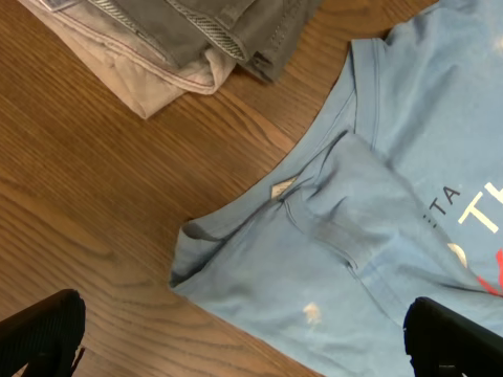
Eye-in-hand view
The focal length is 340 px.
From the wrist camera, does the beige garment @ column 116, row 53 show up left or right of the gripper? Going by the photo, left.
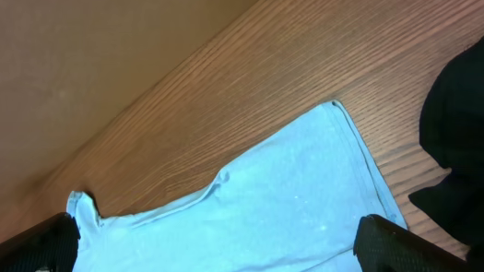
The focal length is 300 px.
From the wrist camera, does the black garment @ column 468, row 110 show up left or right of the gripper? Going by the photo, right.
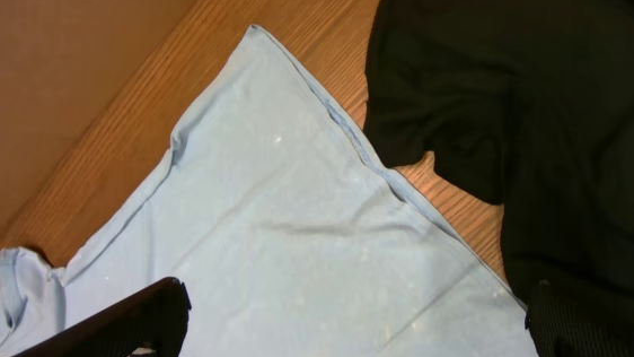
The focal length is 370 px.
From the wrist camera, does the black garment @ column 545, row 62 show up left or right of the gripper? Going by the photo, right.
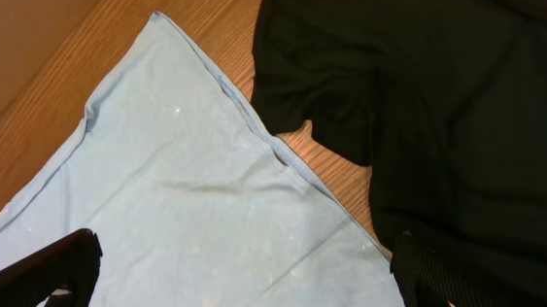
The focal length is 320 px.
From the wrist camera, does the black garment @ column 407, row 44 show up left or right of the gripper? Going by the photo, right.
